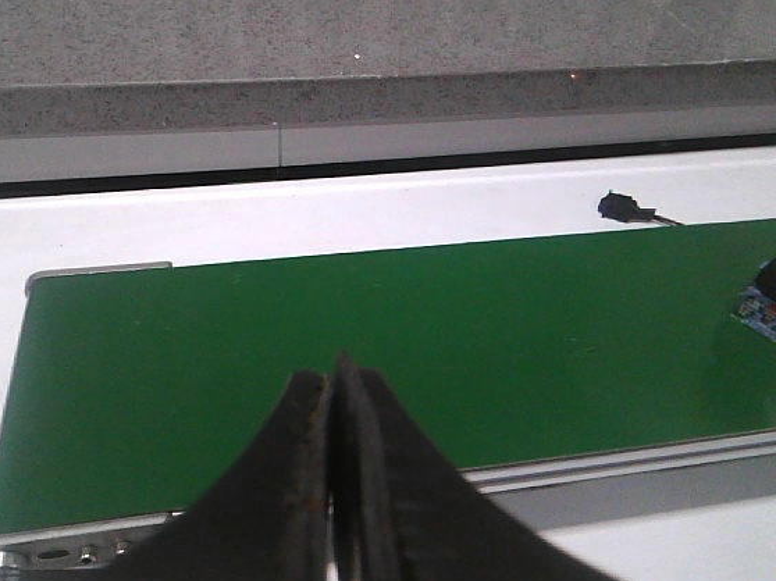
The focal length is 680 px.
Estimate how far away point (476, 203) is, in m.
0.565
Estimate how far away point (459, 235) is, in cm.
53.4
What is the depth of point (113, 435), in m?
0.314
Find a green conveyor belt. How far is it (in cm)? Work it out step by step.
Pixel: (533, 348)
Opposite edges: (5, 408), (730, 309)
Size in the image = √((730 − 5)² + (408 − 309)²) = 732 px
Actual size ≈ 38.4 cm
Depth = focal length × actual size ÷ size in the image = 680 × 38.4 ÷ 732 = 35.7 cm
